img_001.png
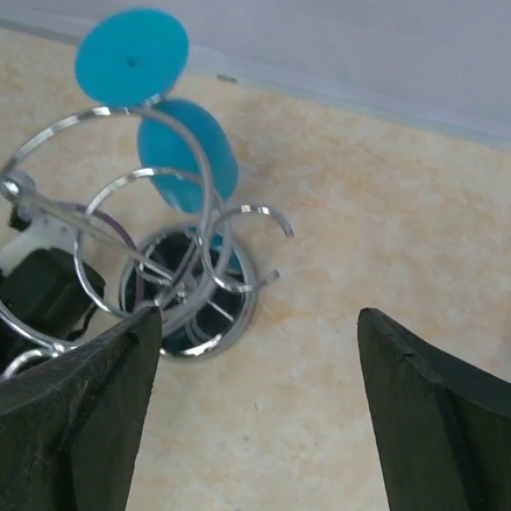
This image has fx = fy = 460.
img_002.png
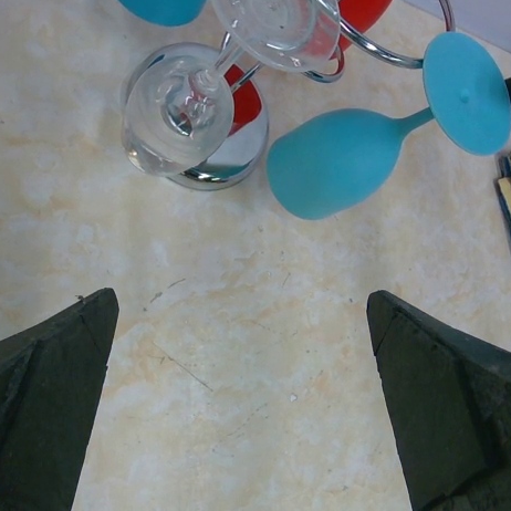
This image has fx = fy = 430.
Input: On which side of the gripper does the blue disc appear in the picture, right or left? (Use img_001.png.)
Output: left
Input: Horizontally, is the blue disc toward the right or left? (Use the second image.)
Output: right
